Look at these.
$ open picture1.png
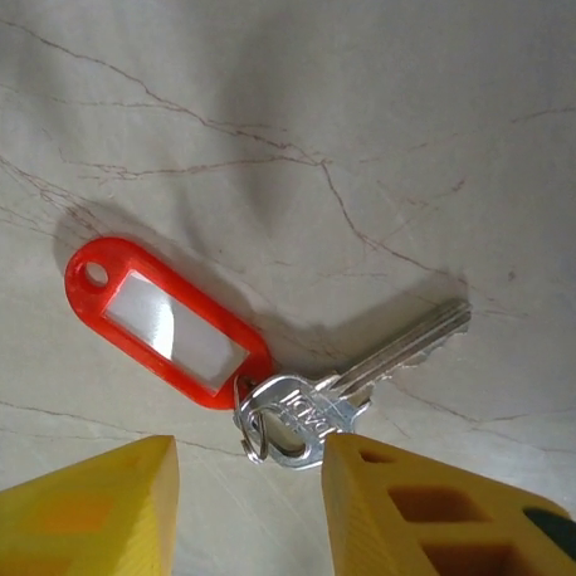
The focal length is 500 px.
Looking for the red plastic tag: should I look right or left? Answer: Left.
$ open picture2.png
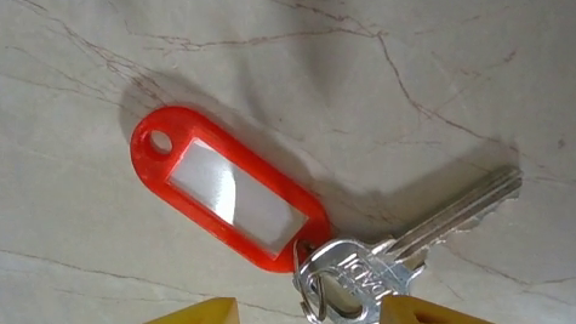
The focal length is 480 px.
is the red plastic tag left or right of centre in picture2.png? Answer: Left.
